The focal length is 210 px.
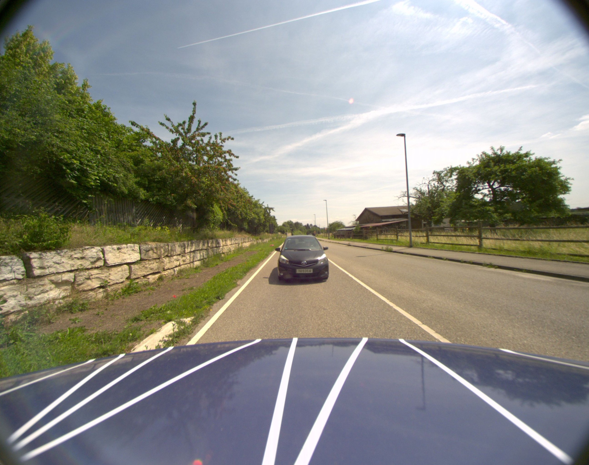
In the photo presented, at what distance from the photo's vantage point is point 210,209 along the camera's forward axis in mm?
15004

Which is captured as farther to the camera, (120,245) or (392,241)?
(392,241)

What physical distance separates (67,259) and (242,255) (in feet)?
44.0

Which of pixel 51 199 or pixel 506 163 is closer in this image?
pixel 51 199

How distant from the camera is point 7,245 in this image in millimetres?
3862

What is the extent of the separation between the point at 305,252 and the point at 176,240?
18.6ft

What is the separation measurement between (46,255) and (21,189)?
295 cm

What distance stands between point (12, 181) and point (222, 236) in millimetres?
11265

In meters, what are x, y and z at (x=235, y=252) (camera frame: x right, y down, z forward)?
(-4.96, 1.50, 17.20)

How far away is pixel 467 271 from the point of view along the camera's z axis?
7699 millimetres

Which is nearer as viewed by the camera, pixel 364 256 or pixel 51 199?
pixel 51 199

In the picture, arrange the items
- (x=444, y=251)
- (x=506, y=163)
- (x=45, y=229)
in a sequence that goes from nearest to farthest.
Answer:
(x=45, y=229) → (x=444, y=251) → (x=506, y=163)

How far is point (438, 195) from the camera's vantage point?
1020 inches

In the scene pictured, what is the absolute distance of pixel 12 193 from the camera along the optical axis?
4811mm

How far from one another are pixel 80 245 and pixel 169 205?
5650mm

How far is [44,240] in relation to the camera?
411 cm

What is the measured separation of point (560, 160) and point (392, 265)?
721 inches

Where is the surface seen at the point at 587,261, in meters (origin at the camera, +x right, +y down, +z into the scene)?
(10.04, 0.91, 7.12)

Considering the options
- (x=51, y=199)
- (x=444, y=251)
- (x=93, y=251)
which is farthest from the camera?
(x=444, y=251)

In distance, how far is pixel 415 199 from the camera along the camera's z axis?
1134 inches

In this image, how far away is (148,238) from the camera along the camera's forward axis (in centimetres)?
780

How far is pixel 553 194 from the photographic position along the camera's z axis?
16708 millimetres

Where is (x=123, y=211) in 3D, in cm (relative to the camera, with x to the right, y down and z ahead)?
(-711, -96, 855)
